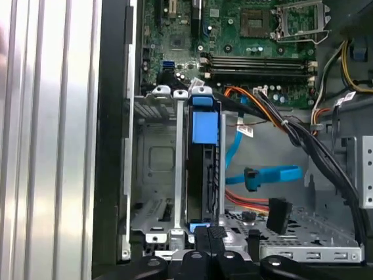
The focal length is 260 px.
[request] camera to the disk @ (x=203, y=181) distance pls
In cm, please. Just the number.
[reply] 22.1
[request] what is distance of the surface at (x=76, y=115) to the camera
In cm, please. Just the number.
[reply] 38.0
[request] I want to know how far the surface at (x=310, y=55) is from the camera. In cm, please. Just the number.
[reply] 36.2
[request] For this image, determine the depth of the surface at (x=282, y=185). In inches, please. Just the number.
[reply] 14.7
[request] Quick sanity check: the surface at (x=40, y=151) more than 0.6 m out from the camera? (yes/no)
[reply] no
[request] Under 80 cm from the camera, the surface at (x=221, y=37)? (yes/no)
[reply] yes
